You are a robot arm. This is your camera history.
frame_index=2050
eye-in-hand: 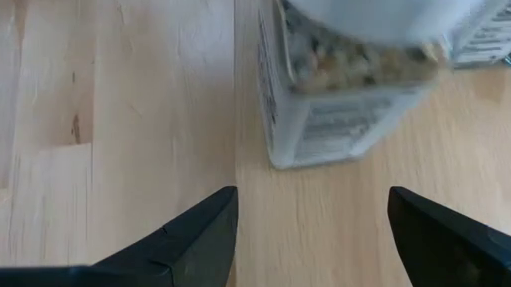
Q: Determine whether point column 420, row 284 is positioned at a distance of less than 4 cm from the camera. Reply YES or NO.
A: NO
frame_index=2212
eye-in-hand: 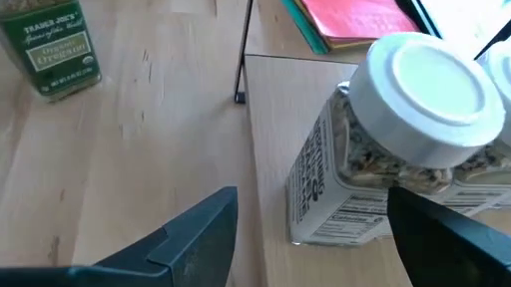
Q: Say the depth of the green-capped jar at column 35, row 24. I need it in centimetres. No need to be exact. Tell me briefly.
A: Depth: 19 cm.
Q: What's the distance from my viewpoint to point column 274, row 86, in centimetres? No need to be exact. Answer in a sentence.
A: That's 22 cm.
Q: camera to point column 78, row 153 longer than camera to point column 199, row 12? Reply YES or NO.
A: NO
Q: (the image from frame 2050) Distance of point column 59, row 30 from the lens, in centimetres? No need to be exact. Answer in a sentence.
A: It's about 22 cm away.
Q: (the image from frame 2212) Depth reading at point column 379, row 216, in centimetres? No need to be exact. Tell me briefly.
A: Around 13 cm.
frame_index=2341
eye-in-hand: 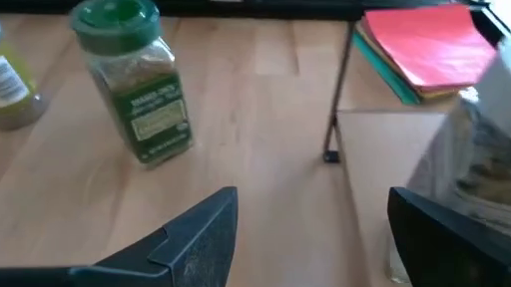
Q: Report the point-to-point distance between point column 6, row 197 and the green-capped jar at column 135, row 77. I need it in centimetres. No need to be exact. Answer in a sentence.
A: They're about 13 cm apart.
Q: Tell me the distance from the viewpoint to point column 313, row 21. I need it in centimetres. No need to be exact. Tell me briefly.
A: About 38 cm from the camera.
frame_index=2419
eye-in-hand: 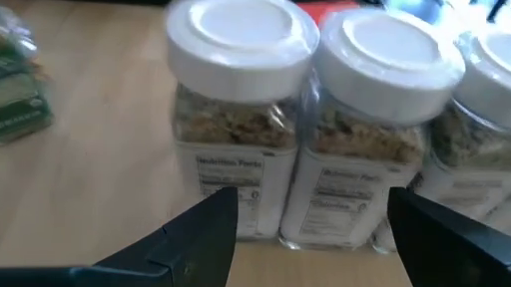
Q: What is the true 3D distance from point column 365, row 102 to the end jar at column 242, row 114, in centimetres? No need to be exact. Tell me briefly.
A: 4 cm or so.
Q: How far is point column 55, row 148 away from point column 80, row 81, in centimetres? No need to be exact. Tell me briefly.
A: Around 8 cm, point to point.
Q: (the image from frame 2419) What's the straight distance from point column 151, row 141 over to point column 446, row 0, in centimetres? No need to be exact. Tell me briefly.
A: Best guess: 301 cm.
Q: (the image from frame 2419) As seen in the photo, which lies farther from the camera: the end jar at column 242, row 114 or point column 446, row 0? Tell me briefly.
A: Point column 446, row 0, by depth.
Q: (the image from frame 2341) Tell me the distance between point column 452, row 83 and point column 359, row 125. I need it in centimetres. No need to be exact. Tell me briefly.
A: Approximately 14 cm.
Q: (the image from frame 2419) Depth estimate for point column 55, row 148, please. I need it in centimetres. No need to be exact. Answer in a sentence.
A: I'd estimate 25 cm.
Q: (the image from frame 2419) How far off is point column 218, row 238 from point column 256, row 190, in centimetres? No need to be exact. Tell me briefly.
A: Somewhere around 4 cm.
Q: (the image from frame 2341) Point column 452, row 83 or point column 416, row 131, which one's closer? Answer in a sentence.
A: The nearer one is point column 416, row 131.
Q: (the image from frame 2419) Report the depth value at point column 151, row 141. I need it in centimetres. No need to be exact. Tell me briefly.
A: 26 cm from the camera.
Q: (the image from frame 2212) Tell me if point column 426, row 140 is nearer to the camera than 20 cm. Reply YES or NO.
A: YES
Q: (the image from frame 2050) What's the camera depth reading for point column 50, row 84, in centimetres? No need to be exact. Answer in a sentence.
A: That's 21 cm.
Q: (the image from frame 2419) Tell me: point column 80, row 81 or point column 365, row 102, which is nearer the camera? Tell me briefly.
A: Point column 365, row 102.
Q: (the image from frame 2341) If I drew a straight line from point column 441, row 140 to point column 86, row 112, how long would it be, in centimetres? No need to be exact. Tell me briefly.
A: Around 27 cm, point to point.
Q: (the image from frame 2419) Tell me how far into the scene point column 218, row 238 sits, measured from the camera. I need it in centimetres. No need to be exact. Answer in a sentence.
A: I'd say 9 cm.
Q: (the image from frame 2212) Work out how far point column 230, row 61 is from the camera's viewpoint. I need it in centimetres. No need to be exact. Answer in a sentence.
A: The depth is 29 cm.
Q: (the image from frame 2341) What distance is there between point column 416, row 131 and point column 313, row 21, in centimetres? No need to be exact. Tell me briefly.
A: Looks like 23 cm.
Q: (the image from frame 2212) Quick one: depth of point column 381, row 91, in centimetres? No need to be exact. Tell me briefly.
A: Roughly 9 cm.
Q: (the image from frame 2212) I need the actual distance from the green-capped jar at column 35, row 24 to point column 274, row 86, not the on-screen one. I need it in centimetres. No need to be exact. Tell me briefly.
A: Around 14 cm.
